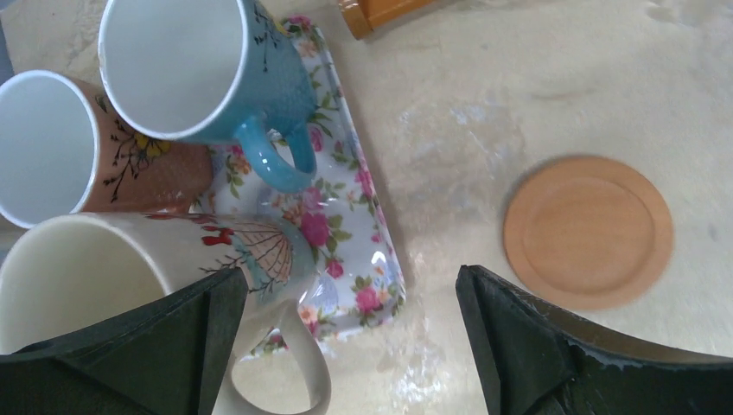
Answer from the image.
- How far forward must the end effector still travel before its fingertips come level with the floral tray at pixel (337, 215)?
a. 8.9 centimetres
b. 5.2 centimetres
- a
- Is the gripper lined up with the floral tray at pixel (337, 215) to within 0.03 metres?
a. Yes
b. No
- b
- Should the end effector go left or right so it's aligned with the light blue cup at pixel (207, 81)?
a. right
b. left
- b
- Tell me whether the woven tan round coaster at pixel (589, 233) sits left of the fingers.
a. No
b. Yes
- a
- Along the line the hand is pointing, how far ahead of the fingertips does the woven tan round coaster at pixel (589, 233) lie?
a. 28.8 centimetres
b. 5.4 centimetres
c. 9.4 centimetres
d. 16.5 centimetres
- b
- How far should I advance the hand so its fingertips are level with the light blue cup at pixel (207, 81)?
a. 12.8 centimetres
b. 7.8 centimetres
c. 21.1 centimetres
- a
